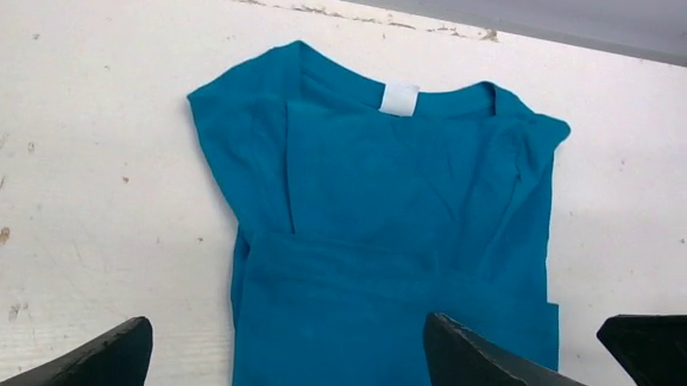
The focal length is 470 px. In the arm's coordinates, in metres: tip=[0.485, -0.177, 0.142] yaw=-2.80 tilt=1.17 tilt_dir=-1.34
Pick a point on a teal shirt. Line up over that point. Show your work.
Teal shirt: pixel (378, 257)
Spot straight below the gripper: (243, 355)
Offset right in the image ≈ 0.083 m
Offset up in the image ≈ 0.064 m
Image right, in the arm's axes = (cos(yaw), sin(yaw)) = (cos(-2.80), sin(-2.80)) = (-0.942, -0.335)
Image up, in the arm's axes = (-sin(yaw), cos(yaw)) = (0.335, -0.942)
Move = offset right × image right + offset up × image up = 0.083 × (-0.942, -0.335) + 0.064 × (0.335, -0.942) = (-0.057, -0.088) m
New position = tip + move = (0.485, -0.177) + (-0.057, -0.088) = (0.428, -0.265) m
Length of the move = √((-0.057)² + (-0.088)²) = 0.105 m
Lined up already (within 0.02 m)? 0.105 ≥ 0.02, so no
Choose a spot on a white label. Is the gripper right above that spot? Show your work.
White label: pixel (401, 100)
Spot straight below the gripper: (243, 355)
Offset right in the image ≈ 0.109 m
Offset up in the image ≈ 0.190 m
Image right, in the arm's axes = (cos(yaw), sin(yaw)) = (cos(-2.80), sin(-2.80)) = (-0.942, -0.335)
Image up, in the arm's axes = (-sin(yaw), cos(yaw)) = (0.335, -0.942)
Move = offset right × image right + offset up × image up = 0.109 × (-0.942, -0.335) + 0.190 × (0.335, -0.942) = (-0.039, -0.215) m
New position = tip + move = (0.485, -0.177) + (-0.039, -0.215) = (0.446, -0.392) m
Length of the move = √((-0.039)² + (-0.215)²) = 0.219 m
Lined up (within 0.02 m)? 0.219 ≥ 0.02, so no
